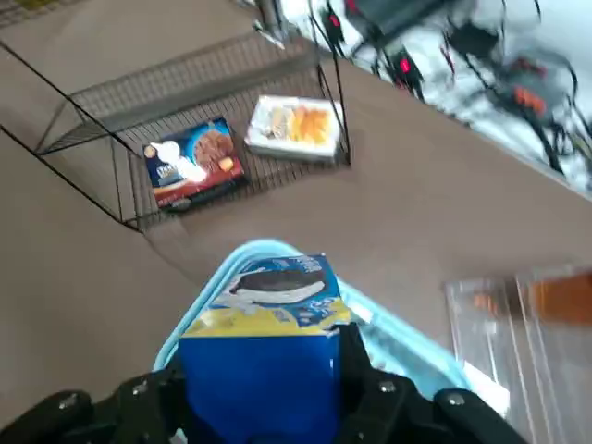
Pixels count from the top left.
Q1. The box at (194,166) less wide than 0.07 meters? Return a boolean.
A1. False

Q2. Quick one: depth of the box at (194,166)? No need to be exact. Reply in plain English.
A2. Relative to the camera, the box at (194,166) sits at a depth of 0.60 meters.

